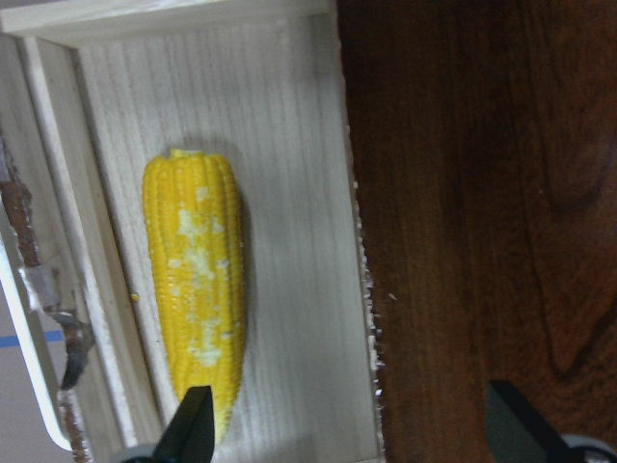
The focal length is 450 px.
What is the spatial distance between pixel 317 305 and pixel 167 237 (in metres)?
0.113

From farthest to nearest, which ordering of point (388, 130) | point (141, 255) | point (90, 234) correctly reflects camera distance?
point (141, 255) → point (90, 234) → point (388, 130)

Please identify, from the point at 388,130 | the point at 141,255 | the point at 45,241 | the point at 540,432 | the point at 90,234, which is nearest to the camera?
the point at 540,432

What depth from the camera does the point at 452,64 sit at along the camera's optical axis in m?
0.191

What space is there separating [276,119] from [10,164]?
139mm

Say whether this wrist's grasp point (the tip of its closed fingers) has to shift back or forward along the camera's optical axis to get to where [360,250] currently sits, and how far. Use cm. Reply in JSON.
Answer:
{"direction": "forward", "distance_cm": 4.1}

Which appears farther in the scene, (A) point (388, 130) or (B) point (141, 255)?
(B) point (141, 255)

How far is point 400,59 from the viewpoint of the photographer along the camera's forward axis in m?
0.187

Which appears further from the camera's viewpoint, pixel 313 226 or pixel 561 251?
pixel 313 226

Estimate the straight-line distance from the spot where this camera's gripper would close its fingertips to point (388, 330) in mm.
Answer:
57

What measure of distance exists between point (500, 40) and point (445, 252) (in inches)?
3.73

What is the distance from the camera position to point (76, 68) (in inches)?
9.95

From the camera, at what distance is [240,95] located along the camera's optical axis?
266mm

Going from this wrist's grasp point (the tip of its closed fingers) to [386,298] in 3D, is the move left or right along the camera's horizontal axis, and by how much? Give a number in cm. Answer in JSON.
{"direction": "right", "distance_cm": 2.2}

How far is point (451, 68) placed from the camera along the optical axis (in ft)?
0.627

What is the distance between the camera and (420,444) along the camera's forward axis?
0.226 meters

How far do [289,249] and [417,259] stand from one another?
0.104 m

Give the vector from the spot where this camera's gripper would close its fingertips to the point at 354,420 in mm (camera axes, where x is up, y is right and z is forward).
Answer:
(-76, 18, 160)

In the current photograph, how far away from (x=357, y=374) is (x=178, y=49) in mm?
238

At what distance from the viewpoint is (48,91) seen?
22.1 cm

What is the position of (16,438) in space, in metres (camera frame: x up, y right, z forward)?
(-0.192, -0.276, 0.416)

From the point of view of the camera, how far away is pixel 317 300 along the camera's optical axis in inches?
11.72

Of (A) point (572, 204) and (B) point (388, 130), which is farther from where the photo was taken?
(A) point (572, 204)

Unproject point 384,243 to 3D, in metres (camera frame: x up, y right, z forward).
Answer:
(-0.005, 0.033, 0.201)

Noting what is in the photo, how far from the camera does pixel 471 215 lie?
0.675ft

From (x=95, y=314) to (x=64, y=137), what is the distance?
0.096m

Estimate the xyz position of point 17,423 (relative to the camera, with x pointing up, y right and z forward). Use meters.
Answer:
(-0.177, -0.273, 0.413)
